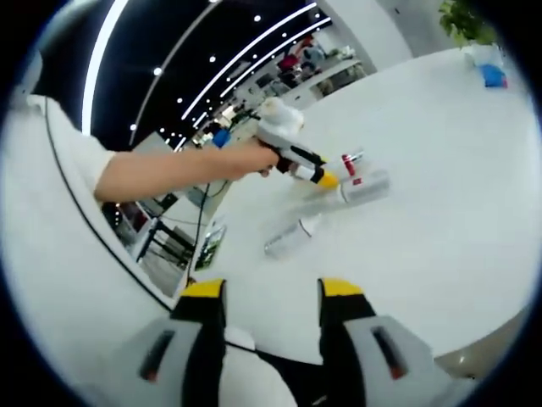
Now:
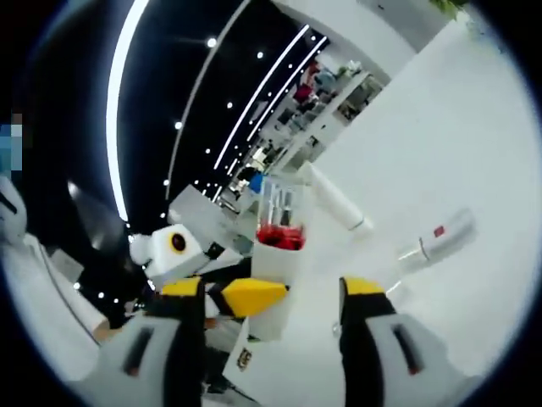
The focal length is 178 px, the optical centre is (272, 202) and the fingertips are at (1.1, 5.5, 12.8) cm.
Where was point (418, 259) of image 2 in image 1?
[338, 200]
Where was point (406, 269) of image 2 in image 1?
[328, 207]
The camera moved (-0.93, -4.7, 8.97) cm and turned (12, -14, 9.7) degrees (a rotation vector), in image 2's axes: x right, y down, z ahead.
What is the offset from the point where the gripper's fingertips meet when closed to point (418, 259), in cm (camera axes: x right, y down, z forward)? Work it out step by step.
Same point in image 1: (338, 200)
Lens distortion: too large to triangulate
Depth ≈ 16.3 cm
Right of the camera ≈ 19.1 cm
Down from the camera ≈ 7.5 cm
Offset = (right, down, depth) - fingertips = (19.1, 7.5, 16.3) - (1.1, 5.5, 12.8) = (18.0, 2.0, 3.5) cm
Would closing now pinch that exact spot? no
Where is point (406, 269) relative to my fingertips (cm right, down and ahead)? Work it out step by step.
Same point in image 1: (328, 207)
Lens distortion: too large to triangulate
Depth ≈ 18.3 cm
Right of the camera ≈ 18.9 cm
Down from the camera ≈ 9.4 cm
Offset = (right, down, depth) - fingertips = (18.9, 9.4, 18.3) - (1.1, 5.5, 12.8) = (17.8, 3.9, 5.5) cm
Would closing now pinch that exact spot? no
